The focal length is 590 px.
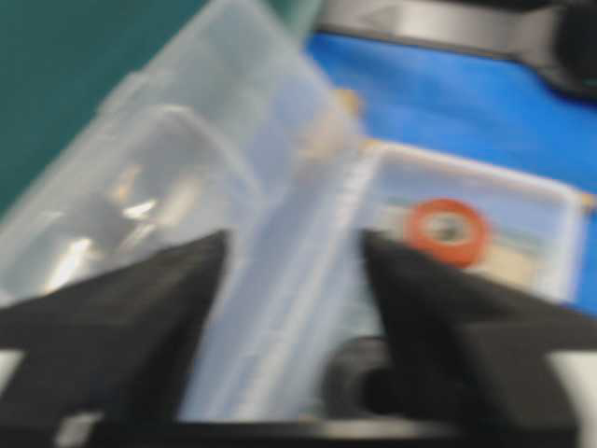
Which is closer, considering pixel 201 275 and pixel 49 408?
pixel 49 408

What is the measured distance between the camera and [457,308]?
0.100 meters

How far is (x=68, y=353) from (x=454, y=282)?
2.73 inches

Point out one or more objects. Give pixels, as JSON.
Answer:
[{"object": "lid", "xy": [187, 177]}]

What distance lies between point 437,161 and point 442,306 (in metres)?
0.449

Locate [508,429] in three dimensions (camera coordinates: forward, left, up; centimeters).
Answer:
(8.3, -3.1, -3.0)

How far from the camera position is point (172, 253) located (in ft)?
0.447

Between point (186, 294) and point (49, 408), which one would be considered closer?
point (49, 408)

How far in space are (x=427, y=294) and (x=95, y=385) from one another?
0.190 ft

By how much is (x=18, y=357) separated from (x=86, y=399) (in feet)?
0.041

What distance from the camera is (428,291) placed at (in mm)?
108

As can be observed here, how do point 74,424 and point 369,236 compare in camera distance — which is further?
point 369,236

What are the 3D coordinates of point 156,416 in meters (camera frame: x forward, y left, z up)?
(0.122, 0.027, -0.040)

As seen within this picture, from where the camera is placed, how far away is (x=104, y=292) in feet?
0.354

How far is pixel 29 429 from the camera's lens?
85mm

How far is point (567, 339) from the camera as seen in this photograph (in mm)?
89

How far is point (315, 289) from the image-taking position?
0.466 m

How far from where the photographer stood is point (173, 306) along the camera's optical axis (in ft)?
0.389
